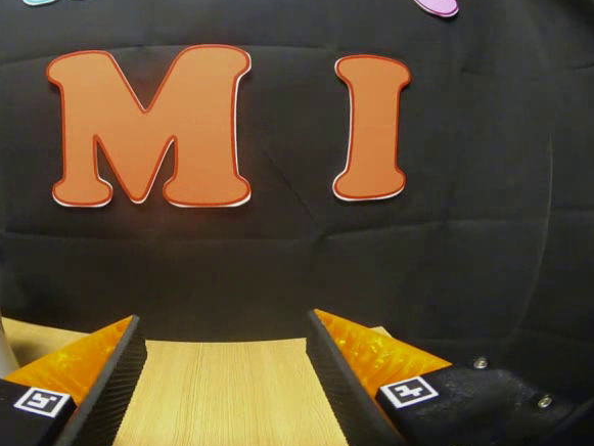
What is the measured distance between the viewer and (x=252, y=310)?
85.6cm

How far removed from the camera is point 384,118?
0.794 meters

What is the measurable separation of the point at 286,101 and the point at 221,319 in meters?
0.640

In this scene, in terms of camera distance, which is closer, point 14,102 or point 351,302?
point 14,102

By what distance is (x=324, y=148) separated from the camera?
0.784 metres

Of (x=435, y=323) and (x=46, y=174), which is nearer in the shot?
(x=46, y=174)

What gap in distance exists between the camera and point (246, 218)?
30.80 inches

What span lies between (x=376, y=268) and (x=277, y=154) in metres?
0.438

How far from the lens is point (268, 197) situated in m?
0.781

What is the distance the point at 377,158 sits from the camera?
2.681 ft

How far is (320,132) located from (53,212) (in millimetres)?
692

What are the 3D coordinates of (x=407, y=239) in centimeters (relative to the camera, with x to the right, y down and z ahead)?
(31.2, 5.5, 90.7)

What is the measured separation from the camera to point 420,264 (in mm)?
944

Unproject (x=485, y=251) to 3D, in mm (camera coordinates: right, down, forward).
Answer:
(636, 114, 991)

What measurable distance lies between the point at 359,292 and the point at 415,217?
273mm

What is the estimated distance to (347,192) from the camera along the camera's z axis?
82.0 centimetres

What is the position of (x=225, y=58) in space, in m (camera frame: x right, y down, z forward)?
(-0.140, -0.416, 0.660)

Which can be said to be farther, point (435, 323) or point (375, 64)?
point (435, 323)

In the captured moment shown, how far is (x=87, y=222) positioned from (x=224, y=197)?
34.4 cm

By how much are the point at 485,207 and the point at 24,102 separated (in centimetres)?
136.1

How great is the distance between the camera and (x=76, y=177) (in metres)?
0.650
